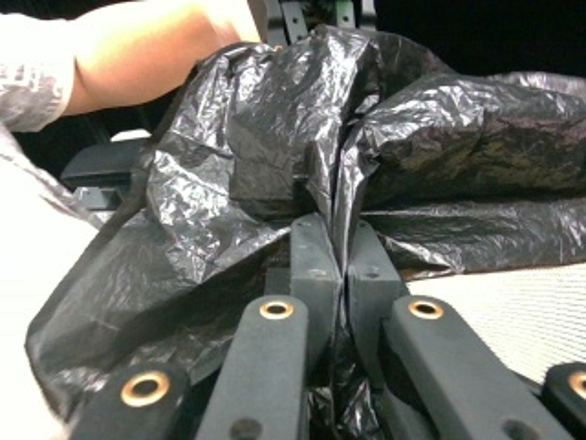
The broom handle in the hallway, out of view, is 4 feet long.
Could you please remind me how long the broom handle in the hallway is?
It is 4 feet long.
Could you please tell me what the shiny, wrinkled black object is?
It looks like a black plastic bag, such as a bin liner.
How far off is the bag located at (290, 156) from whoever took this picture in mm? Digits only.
105
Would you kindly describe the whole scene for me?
A dark grey gripper with brass-coloured rings at its joints is pinching a crumpled black plastic sheet or bag. A person's bare arm reaches in at the upper left, and there are pale surfaces on both sides. The background at the top is mostly dark.
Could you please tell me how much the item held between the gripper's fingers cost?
Sorry, I can't tell its price from the photo.
